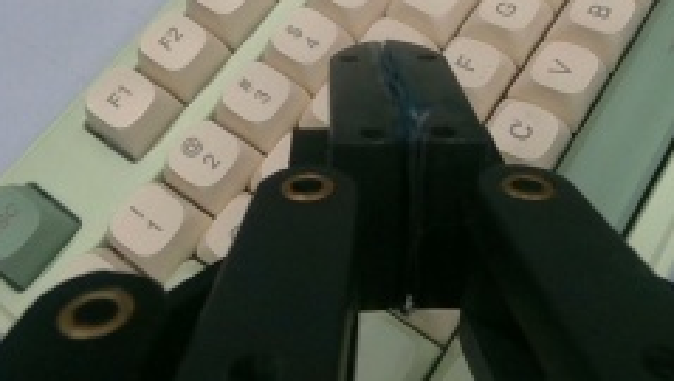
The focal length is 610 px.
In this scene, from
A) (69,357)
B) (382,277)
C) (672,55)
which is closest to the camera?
(69,357)

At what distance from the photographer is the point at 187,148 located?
0.140 m

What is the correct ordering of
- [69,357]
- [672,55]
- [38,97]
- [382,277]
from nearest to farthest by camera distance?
[69,357]
[382,277]
[672,55]
[38,97]

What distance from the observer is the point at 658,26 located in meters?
0.138

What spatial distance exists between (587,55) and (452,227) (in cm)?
7.1

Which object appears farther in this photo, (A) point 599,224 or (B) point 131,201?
(B) point 131,201

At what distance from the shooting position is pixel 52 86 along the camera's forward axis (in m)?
0.204

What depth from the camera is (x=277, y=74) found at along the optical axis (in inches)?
5.67

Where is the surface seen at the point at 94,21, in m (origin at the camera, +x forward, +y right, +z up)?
(0.213, -0.085, 0.060)

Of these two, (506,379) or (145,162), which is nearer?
(506,379)

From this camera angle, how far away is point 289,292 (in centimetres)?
6.3

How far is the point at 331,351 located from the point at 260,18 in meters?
0.120

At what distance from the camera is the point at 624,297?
0.200 ft

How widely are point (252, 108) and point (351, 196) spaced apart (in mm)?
70

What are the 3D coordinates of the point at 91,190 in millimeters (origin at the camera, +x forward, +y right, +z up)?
(148, -59, 0)

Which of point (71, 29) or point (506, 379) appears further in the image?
point (71, 29)

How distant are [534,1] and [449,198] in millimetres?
80

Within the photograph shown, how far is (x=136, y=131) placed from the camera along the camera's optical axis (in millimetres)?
145

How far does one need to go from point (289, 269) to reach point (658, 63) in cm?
10.9

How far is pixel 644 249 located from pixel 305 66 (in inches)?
3.31

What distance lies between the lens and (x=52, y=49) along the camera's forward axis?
0.691 feet

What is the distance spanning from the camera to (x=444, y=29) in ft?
0.485

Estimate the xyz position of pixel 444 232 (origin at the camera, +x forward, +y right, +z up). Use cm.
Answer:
(8.9, 1.6, -0.6)
